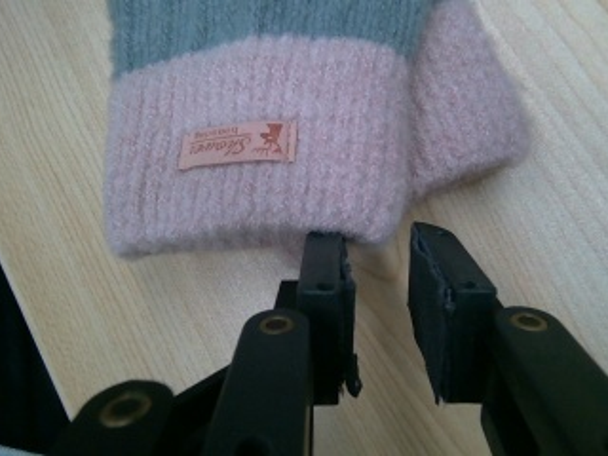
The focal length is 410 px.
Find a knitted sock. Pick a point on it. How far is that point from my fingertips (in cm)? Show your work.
Where the fingertips would meet: at (373, 259), depth ~ 11.2 cm
Knitted sock: at (225, 63), depth ~ 11.3 cm
Ahead = object depth - fingertip depth = 11.3 - 11.2 = 0.1 cm
Right of the fingertips ~ -4.1 cm
Down from the fingertips ~ -5.4 cm
Total distance = sqrt(ahead**2 + right**2 + down**2) = sqrt(0.1**2 + (-4.1)**2 + (-5.4)**2) = 6.8 cm
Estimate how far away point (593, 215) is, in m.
0.122
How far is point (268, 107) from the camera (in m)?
0.109
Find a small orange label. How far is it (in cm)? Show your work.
Position in the image: (257, 141)
Opposite edges: (183, 149), (295, 139)
Size in pixels = sqrt((295 - 183)**2 + (149 - 139)**2) = 112 px
Actual size ~ 3.0 cm
Distance = focal length * actual size / size in pixels = 410 * 3.0 / 112 = 11.0 cm
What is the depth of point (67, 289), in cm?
13.8
